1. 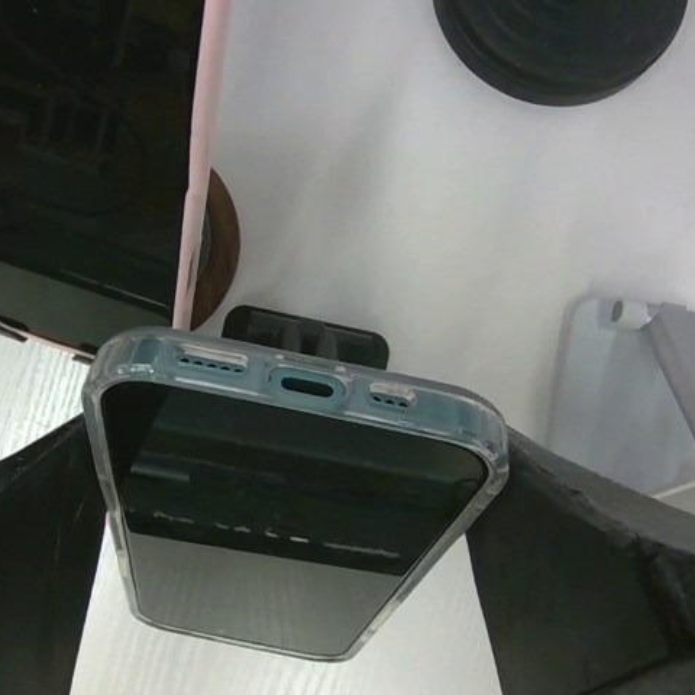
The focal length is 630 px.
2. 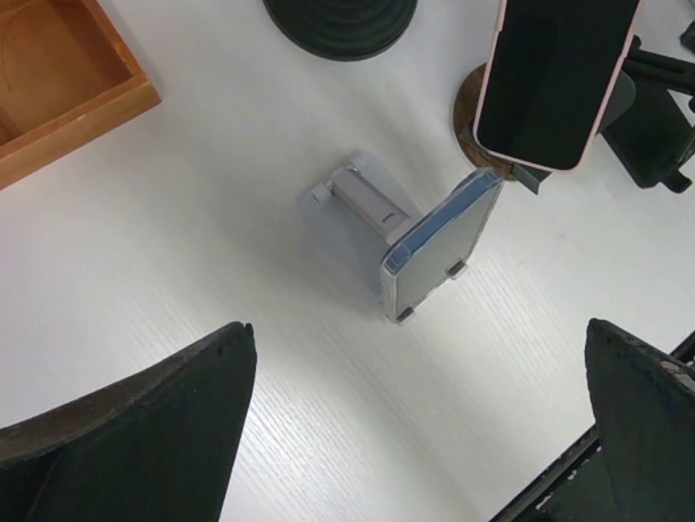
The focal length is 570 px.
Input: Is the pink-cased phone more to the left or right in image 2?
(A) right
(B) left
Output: A
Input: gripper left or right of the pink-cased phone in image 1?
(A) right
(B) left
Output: A
